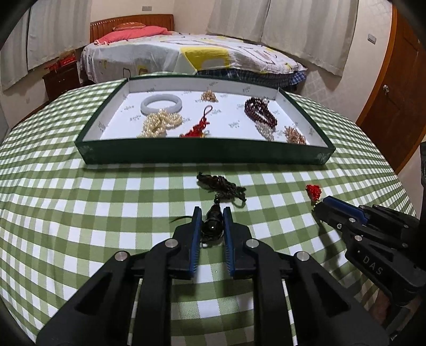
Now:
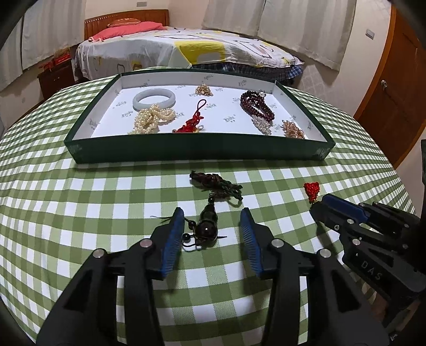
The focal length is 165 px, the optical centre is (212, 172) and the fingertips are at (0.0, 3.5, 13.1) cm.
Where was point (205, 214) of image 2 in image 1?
[211, 214]
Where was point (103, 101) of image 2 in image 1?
[112, 104]
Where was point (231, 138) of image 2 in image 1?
[236, 143]
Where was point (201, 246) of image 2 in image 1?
[207, 244]
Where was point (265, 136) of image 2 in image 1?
[268, 141]
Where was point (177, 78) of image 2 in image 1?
[183, 83]
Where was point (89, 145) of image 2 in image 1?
[99, 147]
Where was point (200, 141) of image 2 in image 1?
[206, 146]
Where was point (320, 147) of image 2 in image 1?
[321, 152]
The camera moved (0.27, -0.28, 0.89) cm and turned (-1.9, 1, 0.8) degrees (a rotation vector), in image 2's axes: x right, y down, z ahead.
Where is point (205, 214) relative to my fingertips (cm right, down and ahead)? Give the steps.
In image 1: (211, 214)
Lens distortion: small
Without the rotation = (211, 214) rotated by (1.9, -1, -0.8) degrees = (209, 208)
Parallax in y = 208 − 214 = -6 px, too small to triangulate
Estimated depth ≈ 12.0 cm
Right of the camera ≈ -0.6 cm
Down from the camera ≈ 3.2 cm
From the fingertips = (right, down, depth) − fingertips = (-0.6, 3.2, 12.0) − (0.0, 3.5, 13.1) = (-0.6, -0.3, -1.1) cm
Between the fingers? yes
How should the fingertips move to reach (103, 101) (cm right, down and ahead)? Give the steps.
In image 1: (112, 104)
Lens distortion: too large to triangulate
Estimated depth ≈ 19.7 cm
Right of the camera ≈ -17.0 cm
Down from the camera ≈ -11.0 cm
From the fingertips = (right, down, depth) − fingertips = (-17.0, -11.0, 19.7) − (0.0, 3.5, 13.1) = (-17.0, -14.5, 6.6) cm
Between the fingers? no
